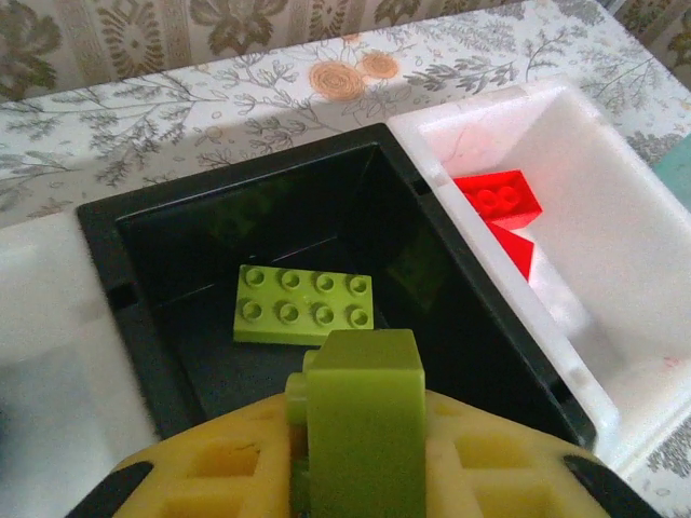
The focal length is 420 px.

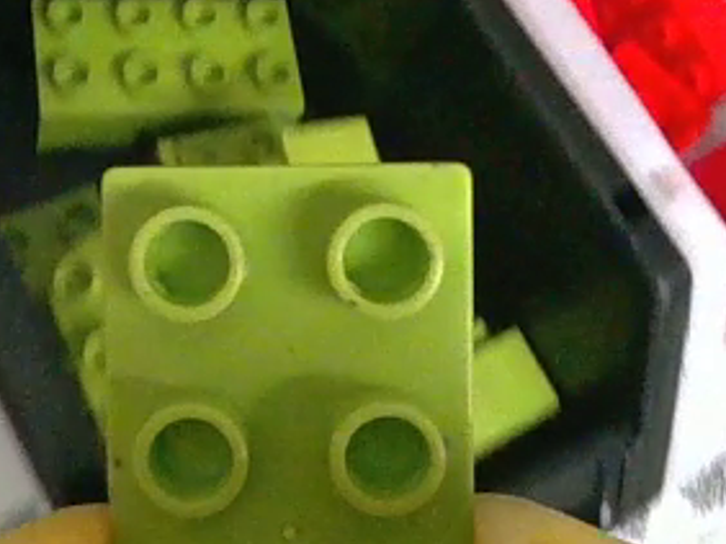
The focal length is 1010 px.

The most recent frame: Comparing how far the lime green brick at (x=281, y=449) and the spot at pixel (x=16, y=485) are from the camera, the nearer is the lime green brick at (x=281, y=449).
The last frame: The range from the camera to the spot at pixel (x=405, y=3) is 21.3 cm.
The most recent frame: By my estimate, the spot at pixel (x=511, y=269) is 22.2 cm from the camera.
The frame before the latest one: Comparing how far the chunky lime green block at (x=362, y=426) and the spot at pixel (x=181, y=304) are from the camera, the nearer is the chunky lime green block at (x=362, y=426).
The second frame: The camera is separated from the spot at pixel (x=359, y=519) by 8.5 cm.
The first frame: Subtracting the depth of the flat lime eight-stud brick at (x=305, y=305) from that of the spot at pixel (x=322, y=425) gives -12.5 cm.
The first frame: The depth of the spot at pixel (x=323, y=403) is 6.7 cm.
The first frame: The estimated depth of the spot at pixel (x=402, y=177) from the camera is 16.7 cm.
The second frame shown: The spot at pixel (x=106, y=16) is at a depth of 23.0 cm.
